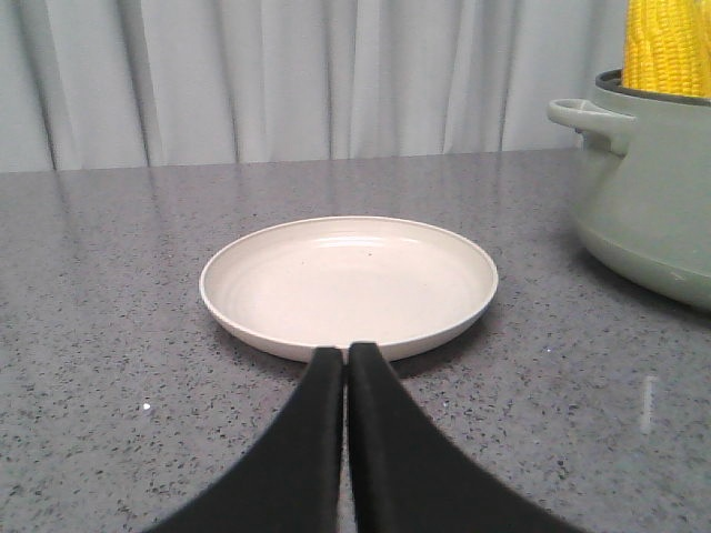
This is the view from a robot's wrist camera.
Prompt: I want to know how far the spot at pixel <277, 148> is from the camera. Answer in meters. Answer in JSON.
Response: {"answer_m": 0.757}

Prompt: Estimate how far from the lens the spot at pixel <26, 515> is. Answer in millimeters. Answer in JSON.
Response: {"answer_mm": 227}

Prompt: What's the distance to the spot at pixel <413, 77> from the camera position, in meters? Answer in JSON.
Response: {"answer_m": 0.748}

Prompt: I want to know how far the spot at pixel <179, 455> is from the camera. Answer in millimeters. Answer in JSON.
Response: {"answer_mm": 256}

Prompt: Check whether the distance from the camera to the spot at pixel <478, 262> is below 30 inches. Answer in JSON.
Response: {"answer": true}

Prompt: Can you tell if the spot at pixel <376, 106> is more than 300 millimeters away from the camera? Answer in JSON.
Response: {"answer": true}

